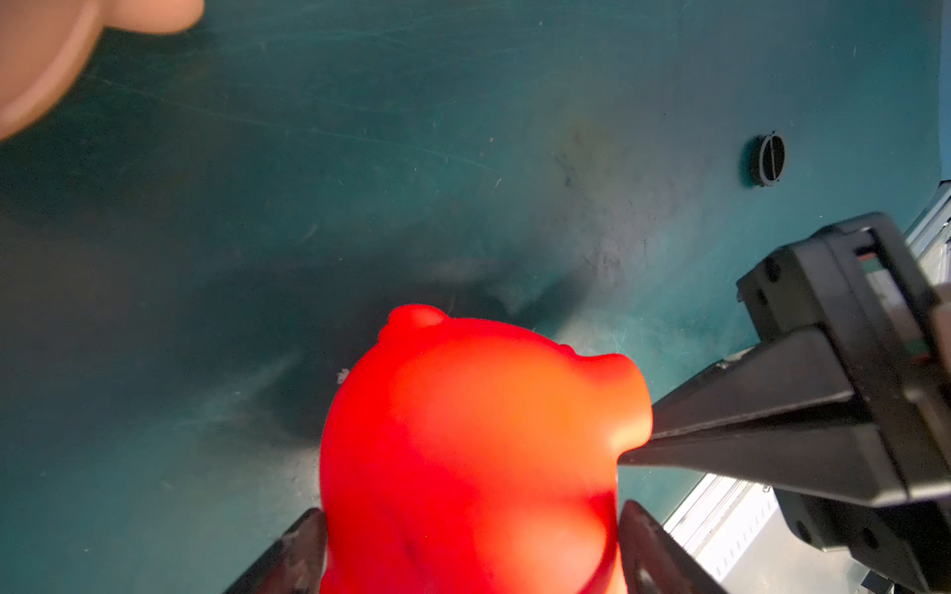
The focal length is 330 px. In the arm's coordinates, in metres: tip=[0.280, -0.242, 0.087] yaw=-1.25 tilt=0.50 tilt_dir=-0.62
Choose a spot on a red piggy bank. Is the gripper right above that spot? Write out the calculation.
Red piggy bank: at (480, 429)
Where the gripper would land: (471, 496)
Error right in the image ≈ 0.002 m
Error up in the image ≈ 0.021 m
Image right, in the arm's axes = (cos(yaw), sin(yaw)) = (cos(-1.25), sin(-1.25)) = (0.315, -0.949)
Image up, in the arm's axes = (-sin(yaw), cos(yaw)) = (0.949, 0.315)
Move = error right × image right + error up × image up = 0.002 × (0.315, -0.949) + 0.021 × (0.949, 0.315) = (0.021, 0.005) m
Goal = tip + move = (0.280, -0.242) + (0.021, 0.005) = (0.301, -0.237) m
Distance to move = √(0.021² + 0.005²) = 0.022 m
Lined up (within 0.02 m)? 0.022 ≥ 0.02, so no
